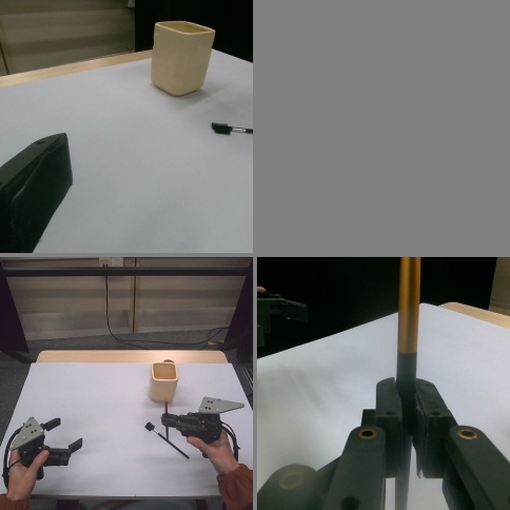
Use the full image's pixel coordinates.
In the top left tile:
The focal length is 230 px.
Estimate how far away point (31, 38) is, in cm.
134.9
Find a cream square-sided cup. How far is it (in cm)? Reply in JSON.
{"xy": [181, 58], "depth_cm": 36.2}
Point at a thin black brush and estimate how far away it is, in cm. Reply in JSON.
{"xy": [249, 129], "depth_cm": 33.7}
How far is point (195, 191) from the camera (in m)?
0.237
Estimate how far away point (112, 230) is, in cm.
19.3
